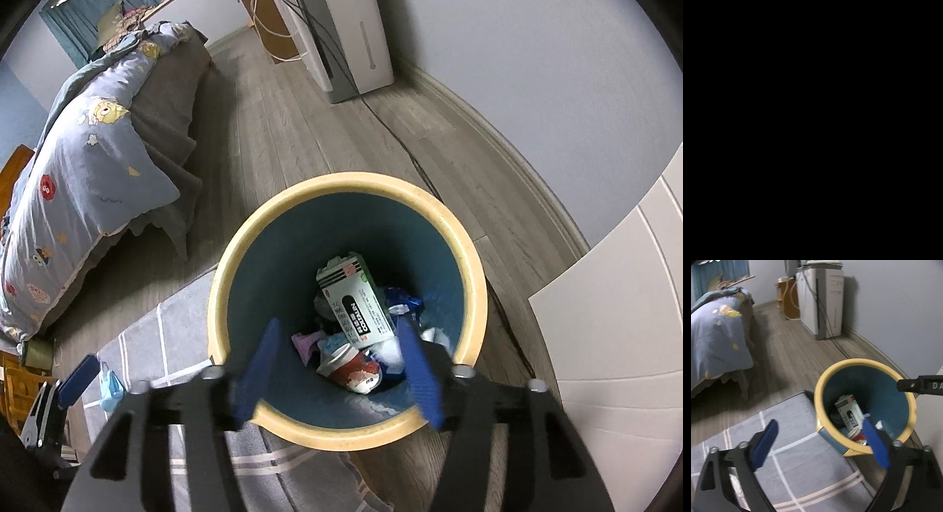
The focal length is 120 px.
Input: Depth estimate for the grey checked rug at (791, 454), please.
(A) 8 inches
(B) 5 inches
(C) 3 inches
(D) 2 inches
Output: A
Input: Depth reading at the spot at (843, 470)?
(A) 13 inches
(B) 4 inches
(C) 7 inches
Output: C
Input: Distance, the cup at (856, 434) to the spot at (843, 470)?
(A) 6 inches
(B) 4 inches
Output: A
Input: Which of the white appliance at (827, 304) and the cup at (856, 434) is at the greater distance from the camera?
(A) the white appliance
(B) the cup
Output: A
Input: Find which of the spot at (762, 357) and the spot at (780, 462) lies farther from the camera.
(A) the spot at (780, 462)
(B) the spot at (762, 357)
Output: B
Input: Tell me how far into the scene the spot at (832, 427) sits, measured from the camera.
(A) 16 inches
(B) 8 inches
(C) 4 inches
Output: B
